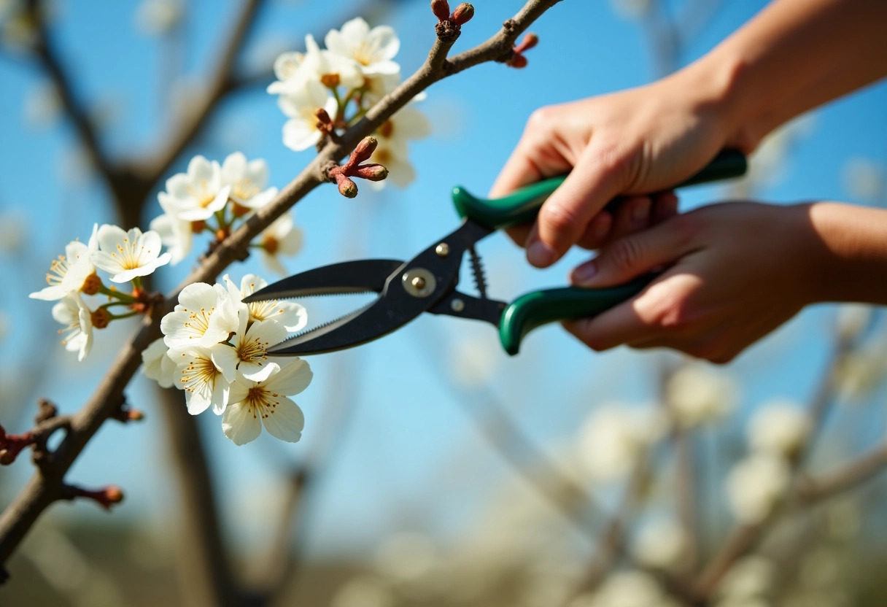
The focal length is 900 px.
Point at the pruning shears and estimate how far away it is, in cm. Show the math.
Location: (442, 278)
Edge pixels: (246, 299), (743, 171)
Span in the image = sqrt((743 - 246)^2 + (299 - 171)^2) = 513 px
Physical span: about 21.5 cm
Depth = focal length * physical span / span in the image = 900 * 21.5 / 513 = 37.7 cm
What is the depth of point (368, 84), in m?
0.346
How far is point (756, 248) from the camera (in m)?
0.397
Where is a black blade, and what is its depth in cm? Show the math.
Location: (332, 280)
Edge pixels: (243, 298), (403, 263)
Span in the image = sqrt((403 - 243)^2 + (298 - 263)^2) = 164 px
Physical span: about 6.3 cm
Depth = focal length * physical span / span in the image = 900 * 6.3 / 164 = 34.6 cm
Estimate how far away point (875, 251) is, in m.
0.389
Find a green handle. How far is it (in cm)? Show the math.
Location: (543, 190)
Edge pixels: (458, 211), (745, 163)
Span in the image = sqrt((745 - 458)^2 + (211 - 163)^2) = 291 px
Physical span: about 12.9 cm
Depth = focal length * physical span / span in the image = 900 * 12.9 / 291 = 39.9 cm
